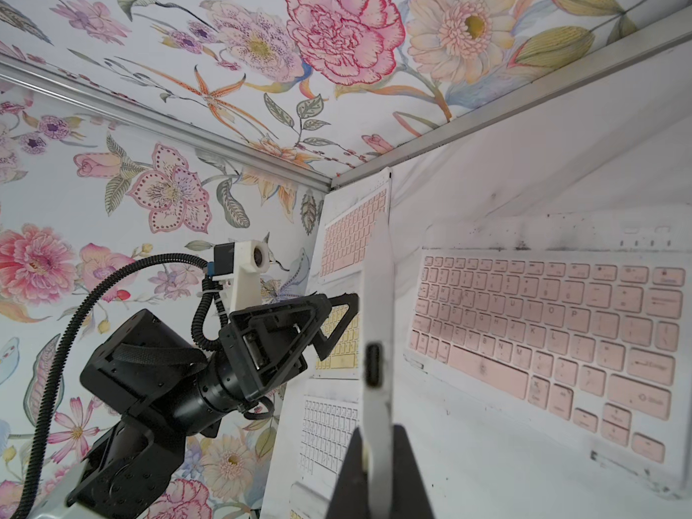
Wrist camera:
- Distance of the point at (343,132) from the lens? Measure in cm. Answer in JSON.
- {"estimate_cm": 57.1}
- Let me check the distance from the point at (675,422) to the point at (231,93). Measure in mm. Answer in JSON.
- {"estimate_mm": 614}
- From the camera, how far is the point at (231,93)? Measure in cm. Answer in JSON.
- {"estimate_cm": 54.4}
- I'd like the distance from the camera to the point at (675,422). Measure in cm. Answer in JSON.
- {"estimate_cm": 16.1}
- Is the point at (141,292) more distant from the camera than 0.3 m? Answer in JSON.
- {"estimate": true}
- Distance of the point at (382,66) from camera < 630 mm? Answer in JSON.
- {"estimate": true}
